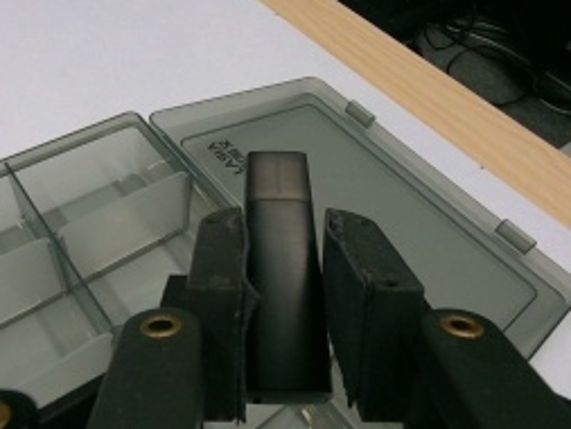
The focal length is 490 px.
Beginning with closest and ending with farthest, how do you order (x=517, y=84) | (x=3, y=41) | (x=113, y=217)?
(x=113, y=217) < (x=3, y=41) < (x=517, y=84)

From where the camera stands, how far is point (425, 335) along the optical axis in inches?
2.71

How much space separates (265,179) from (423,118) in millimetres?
286

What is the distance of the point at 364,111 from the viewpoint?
31.3 centimetres

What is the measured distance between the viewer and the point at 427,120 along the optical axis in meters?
0.359

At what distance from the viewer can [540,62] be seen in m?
1.491

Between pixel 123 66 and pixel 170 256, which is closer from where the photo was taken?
pixel 170 256

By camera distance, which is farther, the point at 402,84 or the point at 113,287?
the point at 402,84

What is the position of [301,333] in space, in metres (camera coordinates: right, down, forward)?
(0.003, 0.021, 0.086)

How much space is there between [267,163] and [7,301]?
0.144m

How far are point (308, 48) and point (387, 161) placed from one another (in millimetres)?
125

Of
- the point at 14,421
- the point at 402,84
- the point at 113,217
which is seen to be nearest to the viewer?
the point at 14,421

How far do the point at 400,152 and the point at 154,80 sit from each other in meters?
0.163

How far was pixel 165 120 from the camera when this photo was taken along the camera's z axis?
0.829 feet

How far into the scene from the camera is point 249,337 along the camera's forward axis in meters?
0.085

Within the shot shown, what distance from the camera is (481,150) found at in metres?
0.352

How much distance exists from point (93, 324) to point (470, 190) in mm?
223

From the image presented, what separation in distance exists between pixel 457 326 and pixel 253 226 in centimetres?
4.0

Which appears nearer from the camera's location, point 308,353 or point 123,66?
point 308,353

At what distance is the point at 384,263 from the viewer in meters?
0.079

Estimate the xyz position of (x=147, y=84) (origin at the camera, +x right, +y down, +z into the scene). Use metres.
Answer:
(-0.090, -0.084, 0.312)

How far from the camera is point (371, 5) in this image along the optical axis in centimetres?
150.3

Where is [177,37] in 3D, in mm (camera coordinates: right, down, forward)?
(-79, -128, 350)
